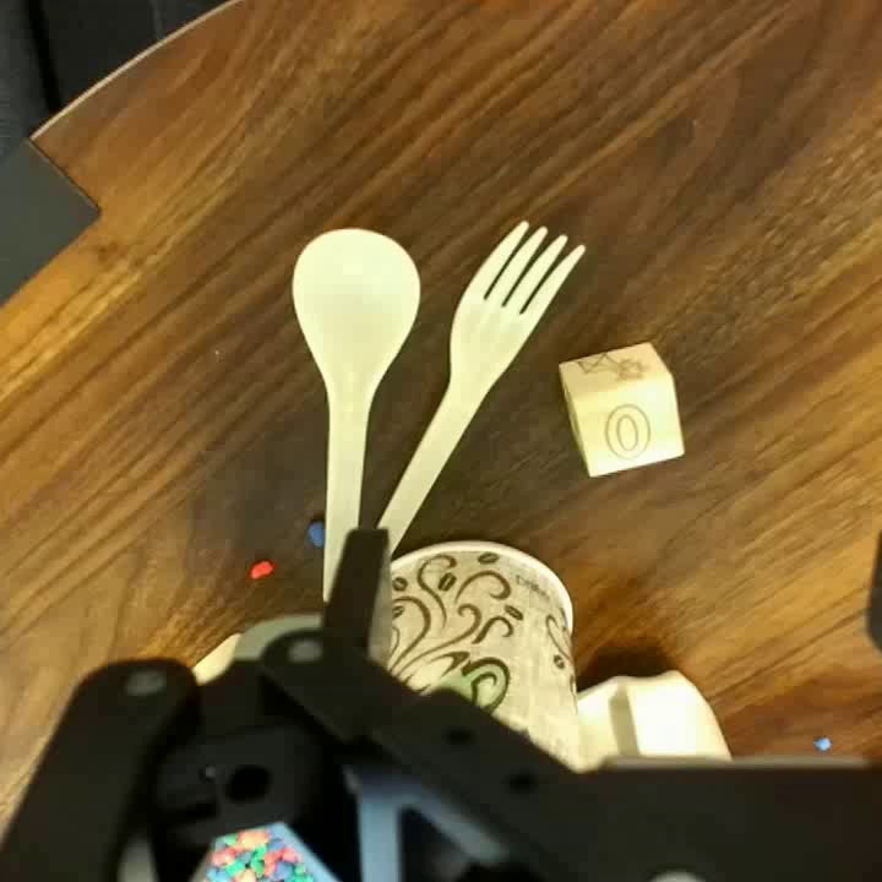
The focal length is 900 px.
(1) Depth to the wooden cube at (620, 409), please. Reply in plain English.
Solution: The depth of the wooden cube at (620, 409) is 27.3 centimetres.
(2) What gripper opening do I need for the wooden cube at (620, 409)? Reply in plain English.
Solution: The estimated width of the wooden cube at (620, 409) is 3.3 centimetres.
